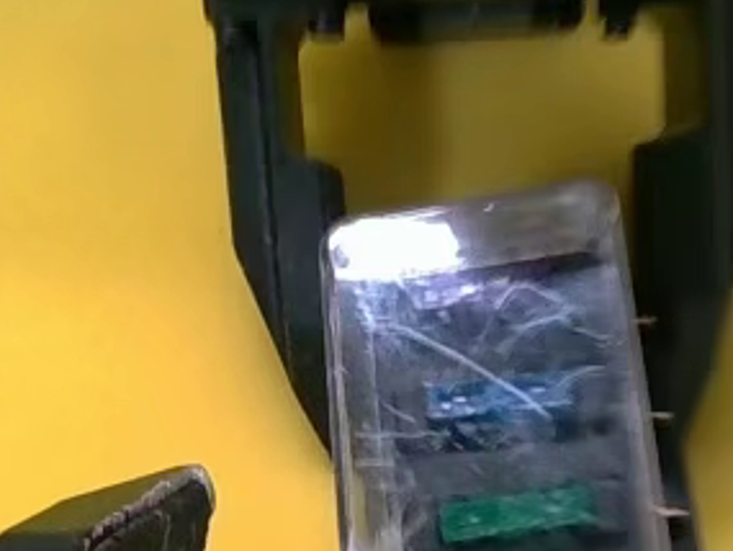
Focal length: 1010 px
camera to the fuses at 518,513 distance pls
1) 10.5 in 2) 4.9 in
2)
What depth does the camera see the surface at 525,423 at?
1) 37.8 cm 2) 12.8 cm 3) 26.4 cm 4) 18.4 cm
2)
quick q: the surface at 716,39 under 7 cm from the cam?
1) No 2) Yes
1)
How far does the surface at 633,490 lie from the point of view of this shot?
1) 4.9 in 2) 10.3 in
1)
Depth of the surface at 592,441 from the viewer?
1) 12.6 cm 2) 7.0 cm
1)
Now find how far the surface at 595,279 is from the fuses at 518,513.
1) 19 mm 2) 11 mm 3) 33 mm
3)
